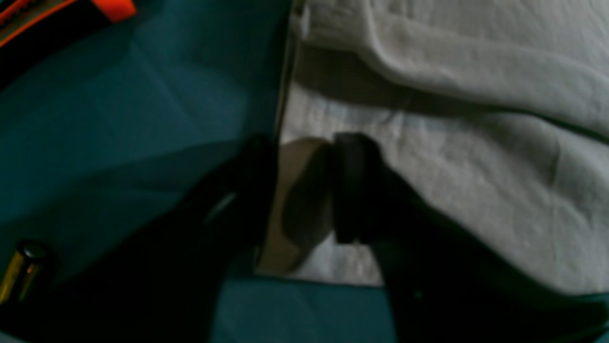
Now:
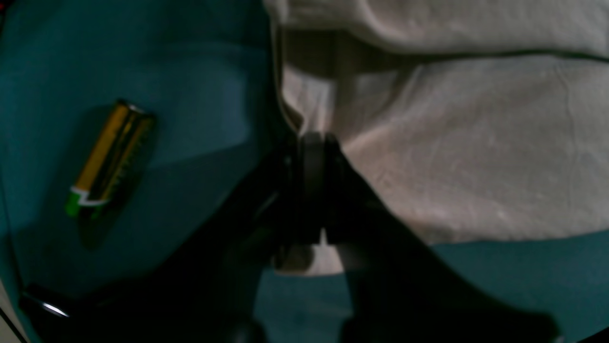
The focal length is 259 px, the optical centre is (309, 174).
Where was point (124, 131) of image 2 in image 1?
moved
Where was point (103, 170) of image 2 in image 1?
moved
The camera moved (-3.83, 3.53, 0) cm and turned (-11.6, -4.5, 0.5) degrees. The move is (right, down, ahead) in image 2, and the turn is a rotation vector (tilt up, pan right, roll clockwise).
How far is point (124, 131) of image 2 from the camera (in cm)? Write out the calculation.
Match in image 1: it moved, so can't triangulate
Depth by eye ~ 9.7 cm
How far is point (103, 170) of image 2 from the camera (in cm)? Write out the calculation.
Match in image 1: it moved, so can't triangulate
Depth by eye ~ 9.7 cm
